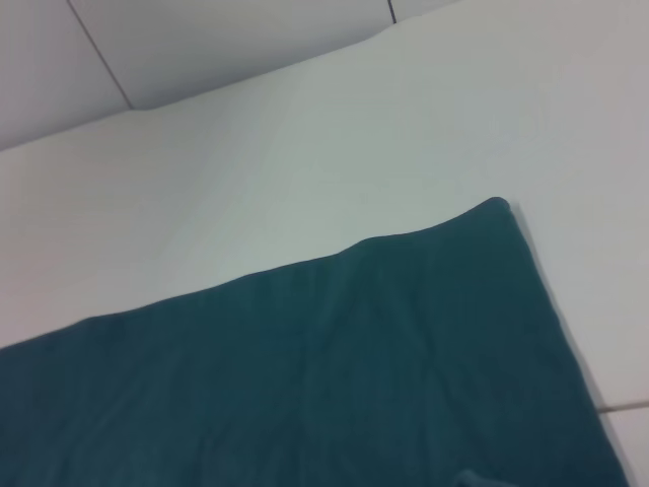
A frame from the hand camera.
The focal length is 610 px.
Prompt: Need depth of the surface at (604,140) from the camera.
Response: 47.4cm.

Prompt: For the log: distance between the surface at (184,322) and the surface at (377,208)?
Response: 18.1cm.

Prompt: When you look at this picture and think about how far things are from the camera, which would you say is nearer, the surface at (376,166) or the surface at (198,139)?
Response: The surface at (376,166).

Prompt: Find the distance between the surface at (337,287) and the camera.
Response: 44.7cm.

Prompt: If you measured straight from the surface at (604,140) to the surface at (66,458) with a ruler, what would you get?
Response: 44.9cm.

